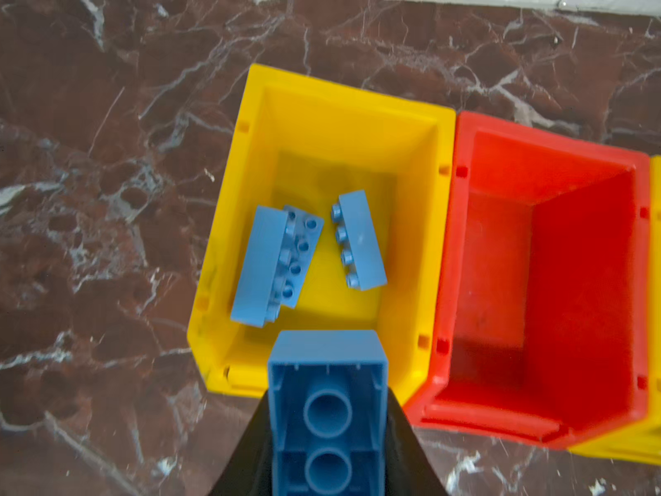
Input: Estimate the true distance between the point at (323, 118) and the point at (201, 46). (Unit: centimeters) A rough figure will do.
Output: They're about 15 centimeters apart.
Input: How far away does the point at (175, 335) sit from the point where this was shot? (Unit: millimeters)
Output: Around 209 millimeters.
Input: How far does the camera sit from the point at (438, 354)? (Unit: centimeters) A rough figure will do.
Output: Maybe 14 centimeters.
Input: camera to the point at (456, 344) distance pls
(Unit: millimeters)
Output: 221 millimeters or so.
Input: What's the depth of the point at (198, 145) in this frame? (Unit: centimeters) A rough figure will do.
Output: Around 23 centimeters.
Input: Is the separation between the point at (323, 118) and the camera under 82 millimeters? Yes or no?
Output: No
